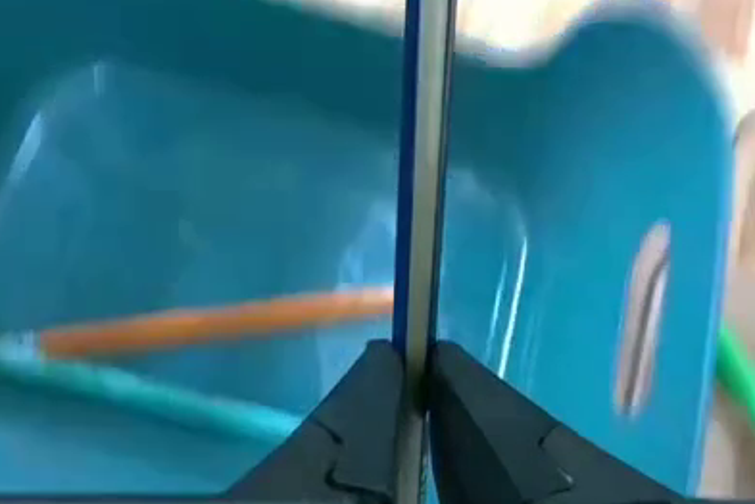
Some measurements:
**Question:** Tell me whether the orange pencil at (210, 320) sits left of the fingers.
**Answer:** Yes.

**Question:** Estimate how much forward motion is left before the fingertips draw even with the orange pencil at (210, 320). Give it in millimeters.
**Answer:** 152

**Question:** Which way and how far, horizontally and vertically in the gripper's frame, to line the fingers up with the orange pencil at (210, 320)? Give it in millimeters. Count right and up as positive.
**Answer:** -80, -61

